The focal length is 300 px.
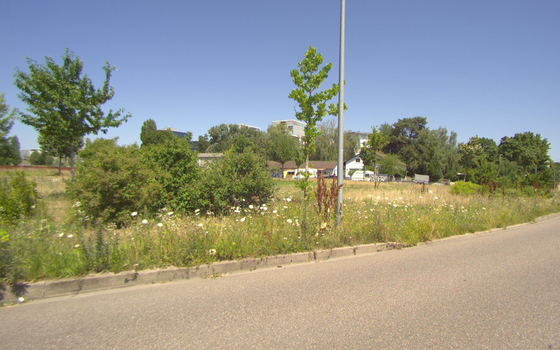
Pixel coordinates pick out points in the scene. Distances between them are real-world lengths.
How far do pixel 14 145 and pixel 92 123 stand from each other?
288 feet

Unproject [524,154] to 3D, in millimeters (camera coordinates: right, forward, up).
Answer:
(44378, 54286, 3475)

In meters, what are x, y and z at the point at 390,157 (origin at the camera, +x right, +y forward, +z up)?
(24.67, 66.81, 3.75)

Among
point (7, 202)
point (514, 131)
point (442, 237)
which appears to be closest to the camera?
point (7, 202)

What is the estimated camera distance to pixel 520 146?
55260mm

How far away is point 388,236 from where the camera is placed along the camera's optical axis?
702cm

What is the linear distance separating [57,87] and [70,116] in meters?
1.03

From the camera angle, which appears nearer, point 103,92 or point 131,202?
point 131,202

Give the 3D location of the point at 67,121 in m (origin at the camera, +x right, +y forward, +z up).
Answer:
(-7.69, 11.04, 1.87)

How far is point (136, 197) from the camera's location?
22.4ft

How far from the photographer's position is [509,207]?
11.3 metres

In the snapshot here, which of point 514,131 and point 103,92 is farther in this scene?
point 514,131

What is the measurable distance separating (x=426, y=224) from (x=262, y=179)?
4.48 metres

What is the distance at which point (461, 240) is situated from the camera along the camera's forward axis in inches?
294

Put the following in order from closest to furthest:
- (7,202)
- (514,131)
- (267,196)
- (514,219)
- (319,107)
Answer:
(7,202), (267,196), (319,107), (514,219), (514,131)

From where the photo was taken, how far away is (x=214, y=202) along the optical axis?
25.0 feet

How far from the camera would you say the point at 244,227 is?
6547 mm

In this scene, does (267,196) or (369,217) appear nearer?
(369,217)

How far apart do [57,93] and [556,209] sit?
2228 centimetres

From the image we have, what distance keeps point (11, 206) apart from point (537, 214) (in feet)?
56.8

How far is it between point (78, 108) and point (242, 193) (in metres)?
8.55

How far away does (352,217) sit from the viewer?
24.6ft

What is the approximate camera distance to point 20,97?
11124mm
